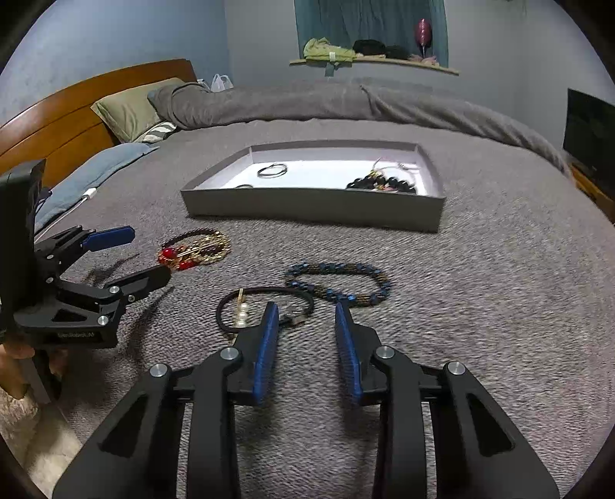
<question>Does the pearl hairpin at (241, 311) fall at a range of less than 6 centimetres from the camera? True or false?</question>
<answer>false</answer>
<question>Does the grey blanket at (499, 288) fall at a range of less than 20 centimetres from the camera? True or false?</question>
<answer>true</answer>
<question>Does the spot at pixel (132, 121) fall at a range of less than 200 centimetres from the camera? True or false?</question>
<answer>true</answer>
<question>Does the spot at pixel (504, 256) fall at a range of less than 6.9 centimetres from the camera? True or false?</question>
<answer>false</answer>
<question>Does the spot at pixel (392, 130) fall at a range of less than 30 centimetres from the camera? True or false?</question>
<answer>false</answer>
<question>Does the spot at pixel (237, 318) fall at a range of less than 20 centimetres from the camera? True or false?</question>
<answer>true</answer>
